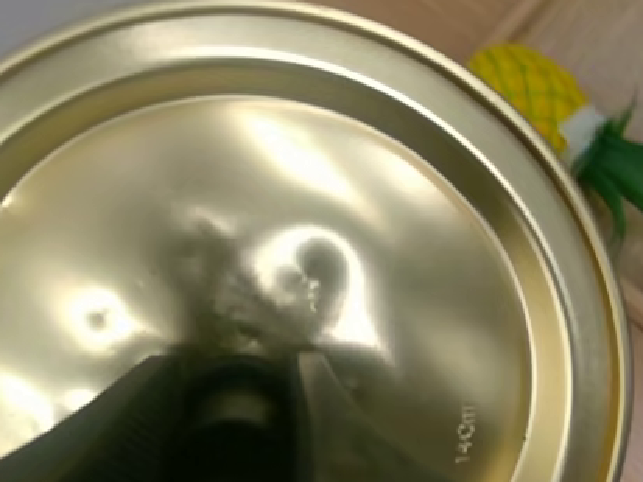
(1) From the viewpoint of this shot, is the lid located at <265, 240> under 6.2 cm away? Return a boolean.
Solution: False
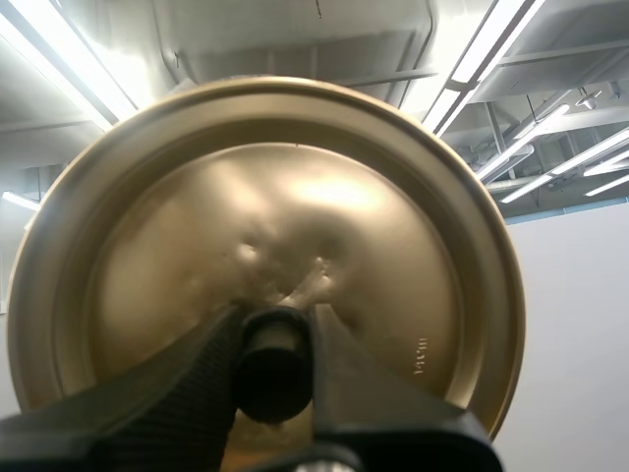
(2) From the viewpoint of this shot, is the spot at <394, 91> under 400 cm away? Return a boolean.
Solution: True
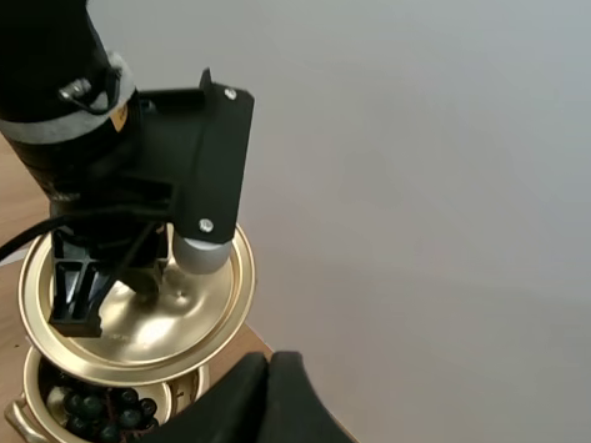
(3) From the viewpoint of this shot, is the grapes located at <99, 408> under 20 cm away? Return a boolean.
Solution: False
